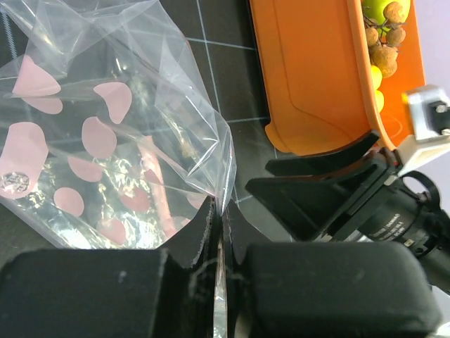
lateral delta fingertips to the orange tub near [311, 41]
right: 110mm
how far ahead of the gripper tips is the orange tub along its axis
251mm
